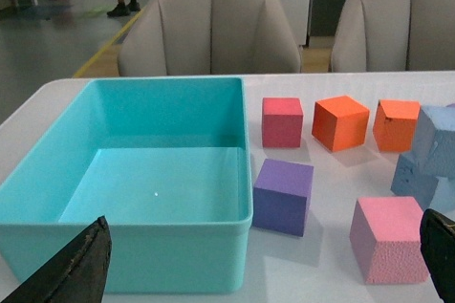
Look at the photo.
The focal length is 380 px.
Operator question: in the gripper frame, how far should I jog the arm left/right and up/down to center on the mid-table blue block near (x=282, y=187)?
right by 2.3in, down by 7.4in
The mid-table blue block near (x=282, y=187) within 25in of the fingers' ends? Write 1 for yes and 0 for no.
1
